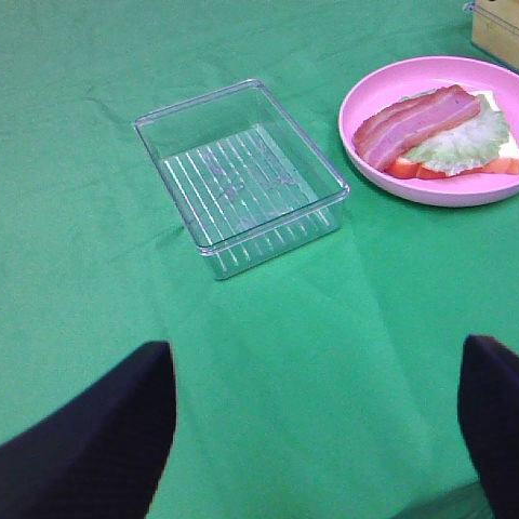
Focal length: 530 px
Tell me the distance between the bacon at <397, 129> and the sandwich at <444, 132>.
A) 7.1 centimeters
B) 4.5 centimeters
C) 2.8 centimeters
B
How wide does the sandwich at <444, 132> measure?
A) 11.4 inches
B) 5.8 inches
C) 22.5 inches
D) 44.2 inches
B
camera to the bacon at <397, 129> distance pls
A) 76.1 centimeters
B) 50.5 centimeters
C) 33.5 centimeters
B
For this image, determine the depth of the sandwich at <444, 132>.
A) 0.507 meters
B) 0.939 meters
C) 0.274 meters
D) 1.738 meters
A
